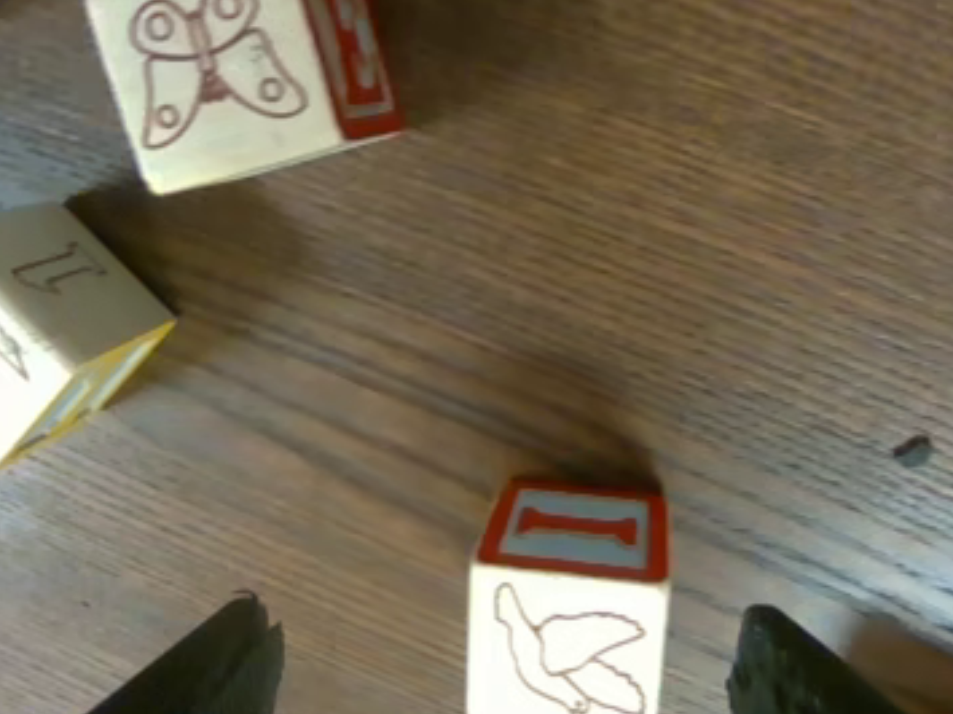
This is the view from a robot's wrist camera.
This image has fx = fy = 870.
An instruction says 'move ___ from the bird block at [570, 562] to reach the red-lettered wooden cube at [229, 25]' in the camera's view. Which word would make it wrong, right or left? right
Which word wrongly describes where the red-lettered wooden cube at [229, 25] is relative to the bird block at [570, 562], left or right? right
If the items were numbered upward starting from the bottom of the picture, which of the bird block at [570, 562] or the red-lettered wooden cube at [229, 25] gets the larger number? the red-lettered wooden cube
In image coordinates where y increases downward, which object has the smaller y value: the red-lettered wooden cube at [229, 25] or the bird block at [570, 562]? the red-lettered wooden cube
